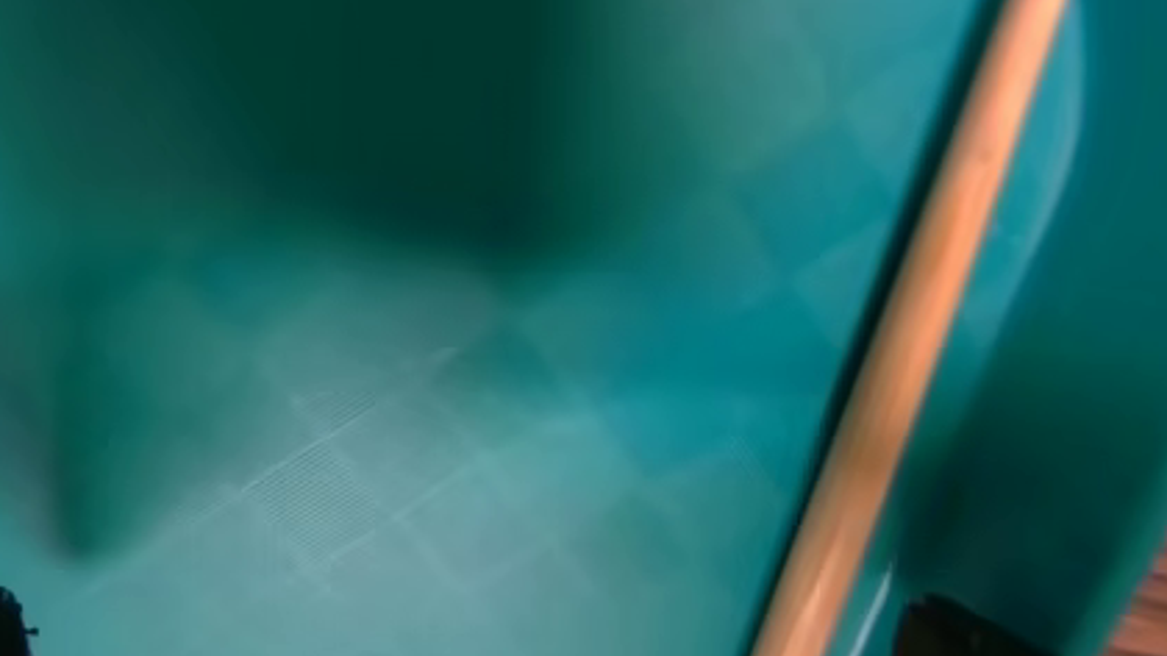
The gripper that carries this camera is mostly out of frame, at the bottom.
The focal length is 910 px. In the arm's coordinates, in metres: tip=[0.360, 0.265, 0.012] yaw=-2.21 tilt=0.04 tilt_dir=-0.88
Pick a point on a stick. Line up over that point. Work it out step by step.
Stick: pixel (868, 443)
Where the gripper would land: (454, 559)
Error right in the image ≈ 0.044 m
Error up in the image ≈ 0.018 m
Image right, in the arm's axes = (cos(yaw), sin(yaw)) = (cos(-2.21), sin(-2.21)) = (-0.597, -0.803)
Image up, in the arm's axes = (-sin(yaw), cos(yaw)) = (0.803, -0.597)
Move = error right × image right + error up × image up = 0.044 × (-0.597, -0.803) + 0.018 × (0.803, -0.597) = (-0.012, -0.046) m
Goal = tip + move = (0.360, 0.265) + (-0.012, -0.046) = (0.348, 0.219) m
Length of the move = √((-0.012)² + (-0.046)²) = 0.048 m
Already lined up (within 0.02 m)? 0.048 ≥ 0.02, so no
